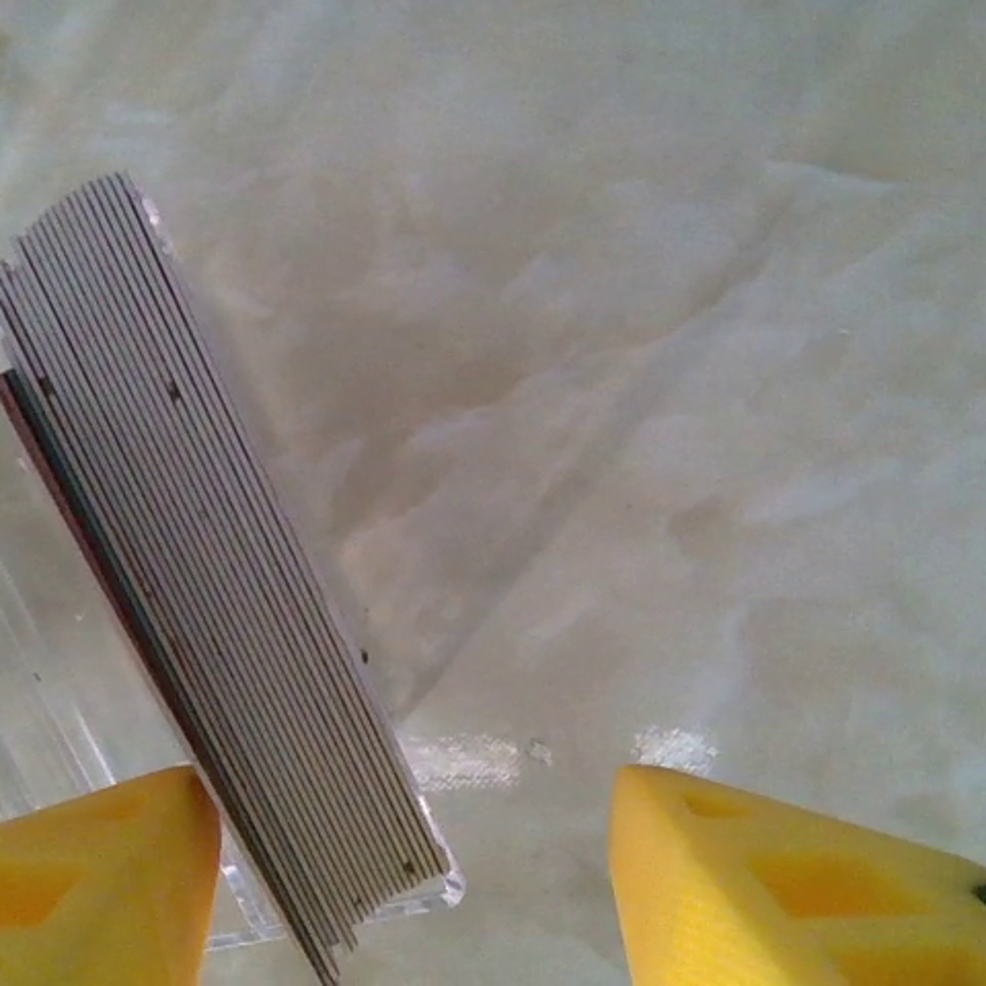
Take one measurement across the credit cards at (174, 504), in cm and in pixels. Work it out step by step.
Physical span ≈ 8.3 cm
Opposite edges: (39, 222), (370, 911)
Span in pixels = √((370 - 39)² + (911 - 222)²) = 764 px
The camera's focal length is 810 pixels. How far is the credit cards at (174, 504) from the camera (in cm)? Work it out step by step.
Depth = focal length · physical span / span in pixels = 810 · 8.3 / 764 = 8.8 cm
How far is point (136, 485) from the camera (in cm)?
8.5
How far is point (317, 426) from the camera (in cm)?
16.4
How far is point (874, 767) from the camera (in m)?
0.165
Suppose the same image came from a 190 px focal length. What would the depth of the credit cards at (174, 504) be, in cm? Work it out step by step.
Depth = focal length · physical span / span in pixels = 190 · 8.3 / 764 = 2.1 cm
